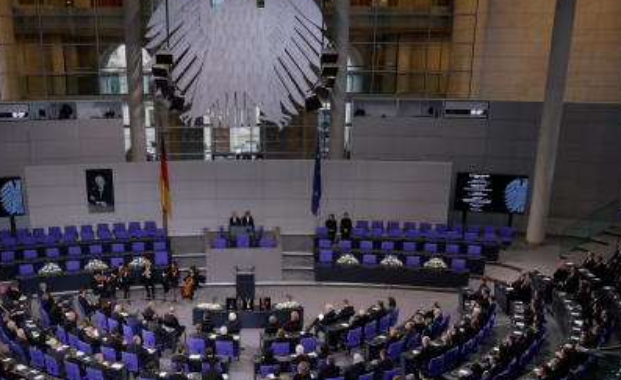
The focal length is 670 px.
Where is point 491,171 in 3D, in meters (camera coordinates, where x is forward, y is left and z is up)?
(25.90, -6.59, 0.54)

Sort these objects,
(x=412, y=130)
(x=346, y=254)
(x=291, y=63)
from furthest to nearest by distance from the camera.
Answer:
(x=412, y=130), (x=346, y=254), (x=291, y=63)

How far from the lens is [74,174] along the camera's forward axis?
22.9 meters

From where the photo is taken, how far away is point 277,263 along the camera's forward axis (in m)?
20.2

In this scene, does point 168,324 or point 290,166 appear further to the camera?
point 290,166

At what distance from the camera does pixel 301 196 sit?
2440cm

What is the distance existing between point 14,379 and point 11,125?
13.5 m

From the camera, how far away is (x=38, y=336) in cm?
1439

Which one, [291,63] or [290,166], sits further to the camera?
[290,166]

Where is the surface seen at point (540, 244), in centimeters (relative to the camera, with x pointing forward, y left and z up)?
(2462, -806, -207)

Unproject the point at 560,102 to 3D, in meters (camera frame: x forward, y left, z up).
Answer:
(23.25, -7.97, 2.65)

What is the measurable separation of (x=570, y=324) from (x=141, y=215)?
1439cm

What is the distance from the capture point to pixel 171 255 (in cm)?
2151

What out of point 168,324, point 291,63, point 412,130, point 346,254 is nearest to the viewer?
point 291,63

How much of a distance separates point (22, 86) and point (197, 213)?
8547mm

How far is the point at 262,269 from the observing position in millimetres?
20096

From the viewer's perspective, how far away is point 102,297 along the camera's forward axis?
18.4 meters

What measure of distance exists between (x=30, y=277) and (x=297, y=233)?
31.3 ft

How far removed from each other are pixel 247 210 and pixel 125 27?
299 inches

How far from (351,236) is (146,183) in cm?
742

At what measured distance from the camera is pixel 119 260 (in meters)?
21.0

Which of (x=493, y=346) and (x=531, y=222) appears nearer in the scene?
(x=493, y=346)

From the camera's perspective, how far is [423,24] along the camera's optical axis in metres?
27.5
